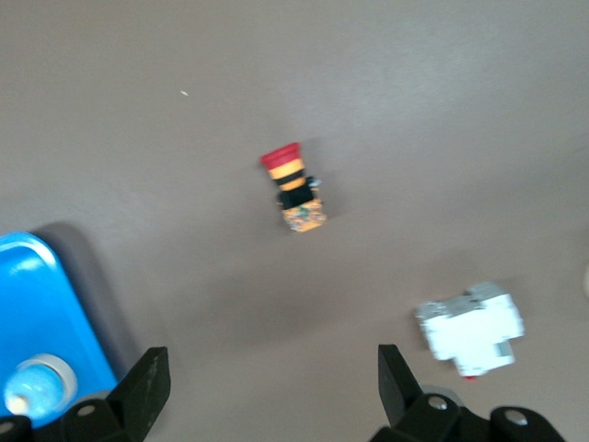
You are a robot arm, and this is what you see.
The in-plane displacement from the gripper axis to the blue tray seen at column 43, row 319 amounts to 27 cm left and 7 cm down.
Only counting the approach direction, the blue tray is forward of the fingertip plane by 22 cm.
